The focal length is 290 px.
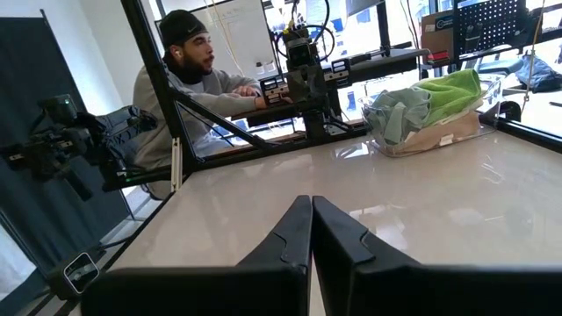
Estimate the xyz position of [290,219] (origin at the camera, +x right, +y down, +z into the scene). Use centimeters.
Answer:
(0.1, 1.8, 8.2)

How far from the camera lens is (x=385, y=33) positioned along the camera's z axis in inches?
49.04

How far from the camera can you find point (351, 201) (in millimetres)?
463

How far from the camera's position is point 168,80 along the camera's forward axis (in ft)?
2.27

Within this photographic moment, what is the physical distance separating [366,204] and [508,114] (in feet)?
1.34

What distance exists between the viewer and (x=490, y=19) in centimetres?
194.4

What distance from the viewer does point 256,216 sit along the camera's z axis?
0.49 meters

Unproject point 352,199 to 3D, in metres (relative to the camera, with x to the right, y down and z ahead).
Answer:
(0.110, 0.068, 0.468)

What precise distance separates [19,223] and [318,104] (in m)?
2.22

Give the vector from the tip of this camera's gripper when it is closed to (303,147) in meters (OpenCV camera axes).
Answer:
(0.037, -0.047, 0.657)

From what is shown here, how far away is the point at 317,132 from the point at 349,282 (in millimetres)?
715

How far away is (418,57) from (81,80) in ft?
8.56

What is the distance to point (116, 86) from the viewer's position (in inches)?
110.17

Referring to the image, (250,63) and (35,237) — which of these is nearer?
(35,237)

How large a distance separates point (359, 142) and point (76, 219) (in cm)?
242.7

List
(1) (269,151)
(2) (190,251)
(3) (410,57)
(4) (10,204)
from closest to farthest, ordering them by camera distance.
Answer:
1. (2) (190,251)
2. (1) (269,151)
3. (3) (410,57)
4. (4) (10,204)

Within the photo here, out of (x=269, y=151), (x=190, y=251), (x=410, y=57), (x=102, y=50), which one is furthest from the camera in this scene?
(x=102, y=50)

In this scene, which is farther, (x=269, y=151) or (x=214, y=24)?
(x=214, y=24)

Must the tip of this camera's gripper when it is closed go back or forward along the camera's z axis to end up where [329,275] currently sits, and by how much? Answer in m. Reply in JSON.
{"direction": "back", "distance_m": 0.031}

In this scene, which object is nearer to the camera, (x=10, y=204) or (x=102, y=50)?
(x=10, y=204)

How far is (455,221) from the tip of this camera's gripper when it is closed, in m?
0.33

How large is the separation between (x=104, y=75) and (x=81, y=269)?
2831 mm

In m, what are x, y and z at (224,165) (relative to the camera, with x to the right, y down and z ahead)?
(-0.170, 0.019, 0.791)

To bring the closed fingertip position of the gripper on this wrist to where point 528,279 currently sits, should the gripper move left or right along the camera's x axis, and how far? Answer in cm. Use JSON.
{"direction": "right", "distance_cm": 1.9}

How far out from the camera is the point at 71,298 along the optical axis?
378 millimetres

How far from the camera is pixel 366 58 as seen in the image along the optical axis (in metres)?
1.14

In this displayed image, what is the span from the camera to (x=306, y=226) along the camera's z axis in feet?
0.25
